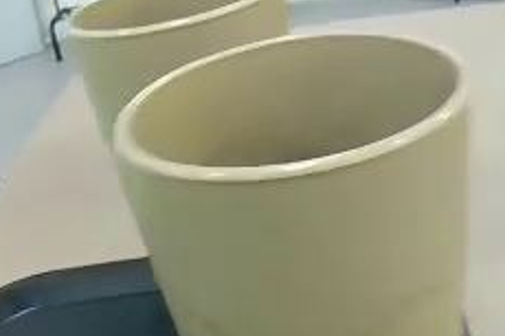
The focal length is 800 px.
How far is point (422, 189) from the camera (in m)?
0.168
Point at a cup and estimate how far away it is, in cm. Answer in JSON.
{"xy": [293, 168], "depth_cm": 15.3}
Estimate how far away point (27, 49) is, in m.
3.757
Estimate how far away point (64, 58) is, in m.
3.743
